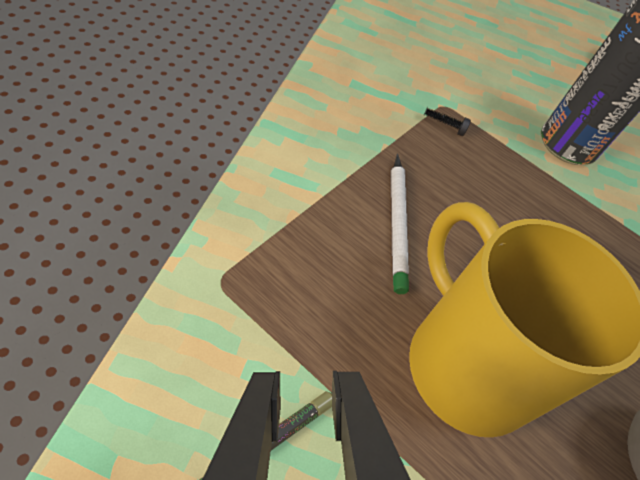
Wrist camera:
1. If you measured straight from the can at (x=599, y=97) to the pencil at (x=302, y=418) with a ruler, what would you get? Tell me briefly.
Approximately 0.32 metres.
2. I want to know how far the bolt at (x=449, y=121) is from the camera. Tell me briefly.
Maybe 0.42 metres.
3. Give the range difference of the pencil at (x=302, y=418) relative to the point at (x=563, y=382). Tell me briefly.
The pencil at (x=302, y=418) is 0.05 metres farther back.
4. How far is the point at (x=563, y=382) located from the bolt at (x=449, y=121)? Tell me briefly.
Approximately 0.26 metres.
